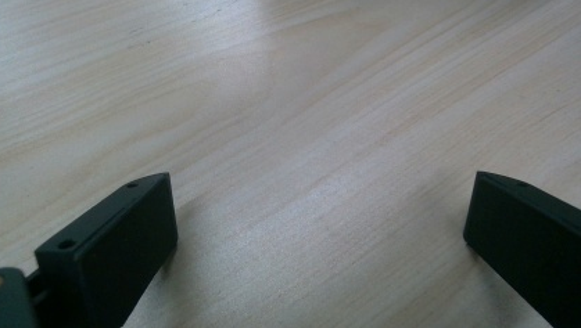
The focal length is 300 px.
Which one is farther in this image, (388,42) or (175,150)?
(388,42)

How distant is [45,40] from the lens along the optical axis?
0.426 feet

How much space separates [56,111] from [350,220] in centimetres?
11.6

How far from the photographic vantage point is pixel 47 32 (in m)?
0.132

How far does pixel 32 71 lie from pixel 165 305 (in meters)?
0.112

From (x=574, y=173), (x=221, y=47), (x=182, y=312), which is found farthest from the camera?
(x=221, y=47)

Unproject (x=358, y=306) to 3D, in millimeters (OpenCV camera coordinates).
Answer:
(19, 39, 83)

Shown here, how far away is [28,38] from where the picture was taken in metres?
0.131

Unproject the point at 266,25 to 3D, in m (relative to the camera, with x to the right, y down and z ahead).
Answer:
(-0.011, -0.062, 0.135)

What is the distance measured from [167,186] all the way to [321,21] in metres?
0.102

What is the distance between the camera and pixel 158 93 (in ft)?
0.384

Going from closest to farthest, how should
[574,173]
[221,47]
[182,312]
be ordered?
[182,312] < [574,173] < [221,47]

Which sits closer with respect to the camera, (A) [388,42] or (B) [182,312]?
(B) [182,312]

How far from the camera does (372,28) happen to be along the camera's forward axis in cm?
13.5

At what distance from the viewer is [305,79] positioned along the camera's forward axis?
0.396 ft

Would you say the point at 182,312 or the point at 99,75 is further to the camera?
the point at 99,75

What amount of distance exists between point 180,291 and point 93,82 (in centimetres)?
9.1

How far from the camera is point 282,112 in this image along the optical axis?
4.47 inches

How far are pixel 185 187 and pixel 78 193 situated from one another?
1.38 inches

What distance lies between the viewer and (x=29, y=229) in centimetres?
9.3

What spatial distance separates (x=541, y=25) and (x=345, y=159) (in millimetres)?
118

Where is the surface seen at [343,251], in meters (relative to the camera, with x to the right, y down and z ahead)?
(0.016, 0.026, 0.090)

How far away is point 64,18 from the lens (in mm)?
136
